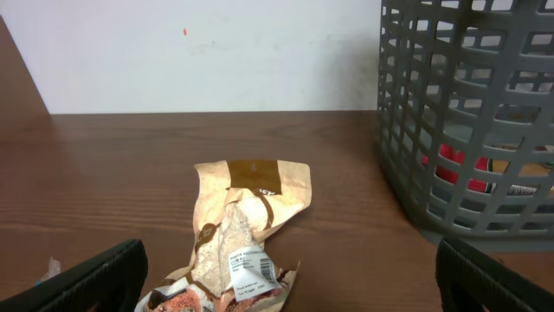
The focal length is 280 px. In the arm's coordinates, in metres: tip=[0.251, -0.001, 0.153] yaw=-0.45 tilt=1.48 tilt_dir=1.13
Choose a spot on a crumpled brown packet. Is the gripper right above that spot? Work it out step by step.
Crumpled brown packet: pixel (247, 234)
Going straight down, the gripper lands: below the image
Gap right in the image: about -0.032 m
Gap up in the image: about 0.127 m
Image right, in the arm's axes = (cos(yaw), sin(yaw)) = (cos(-0.45), sin(-0.45)) = (0.900, -0.435)
Image up, in the arm's axes = (-sin(yaw), cos(yaw)) = (0.435, 0.900)
Move = gap right * image right + gap up * image up = -0.032 * (0.900, -0.435) + 0.127 * (0.435, 0.900) = (0.026, 0.128) m
Goal = tip + move = (0.251, -0.001) + (0.026, 0.128) = (0.277, 0.127) m
Distance to move = sqrt(0.026^2 + 0.128^2) = 0.131 m
Lined up (within 0.02 m)? 0.131 >= 0.02, so no
